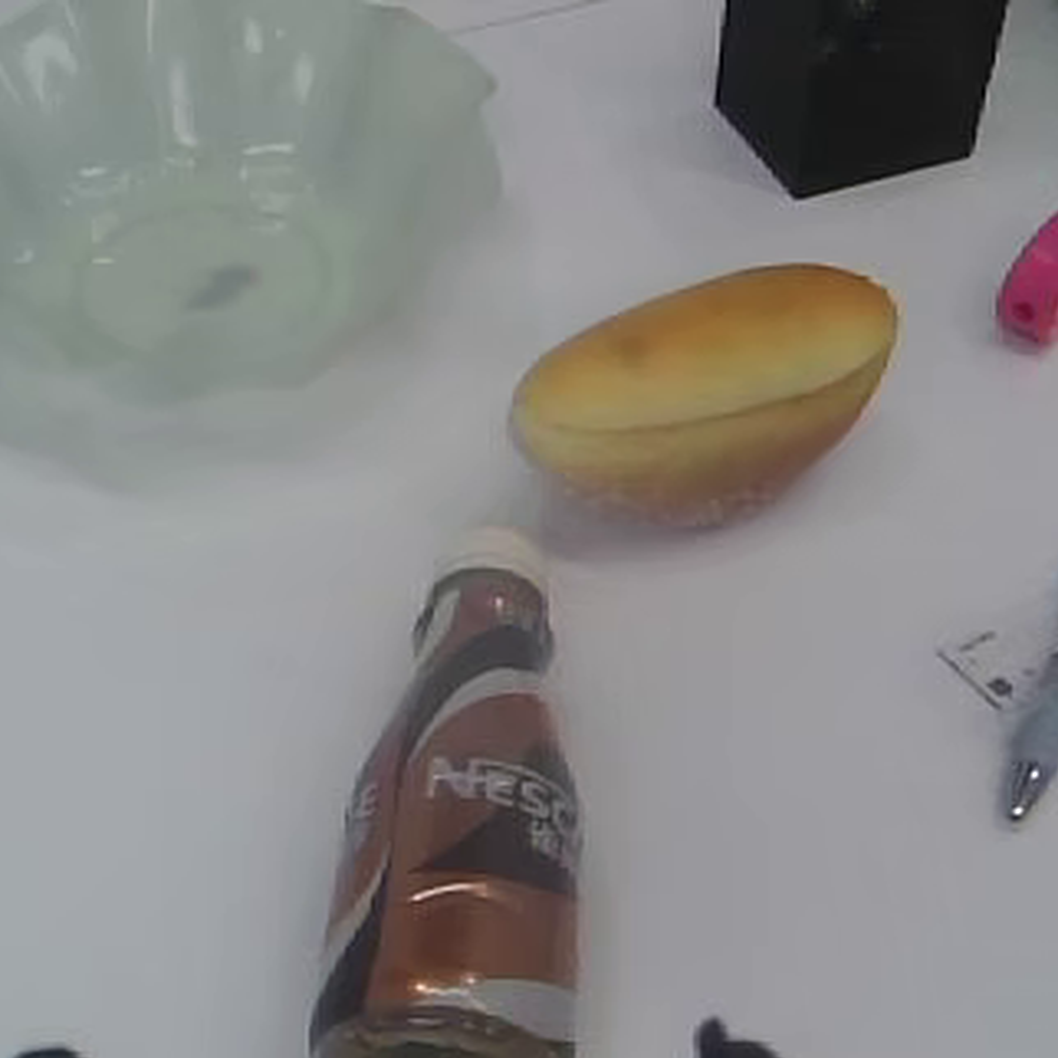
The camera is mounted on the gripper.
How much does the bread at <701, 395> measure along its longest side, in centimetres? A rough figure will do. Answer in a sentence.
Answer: Tip to tip, the bread at <701, 395> measures about 11 centimetres.
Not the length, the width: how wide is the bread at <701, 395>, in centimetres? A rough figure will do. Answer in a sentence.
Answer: The true width of the bread at <701, 395> is 7 centimetres.
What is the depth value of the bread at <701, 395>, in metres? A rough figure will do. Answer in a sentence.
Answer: The camera is separated from the bread at <701, 395> by 0.44 metres.
